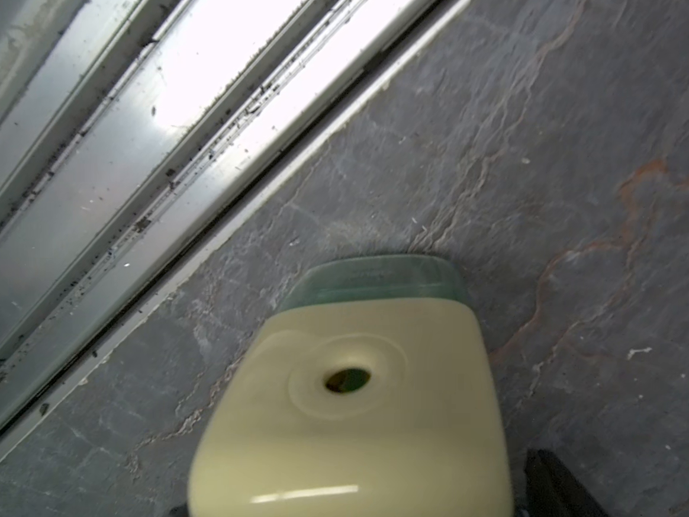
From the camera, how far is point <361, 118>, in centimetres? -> 11.5 centimetres
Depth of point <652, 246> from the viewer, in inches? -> 4.4 inches
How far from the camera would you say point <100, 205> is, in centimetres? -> 14.2 centimetres
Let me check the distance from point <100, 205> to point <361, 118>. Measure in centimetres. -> 9.2 centimetres
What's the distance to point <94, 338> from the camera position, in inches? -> 6.4 inches
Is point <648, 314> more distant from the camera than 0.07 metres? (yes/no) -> yes
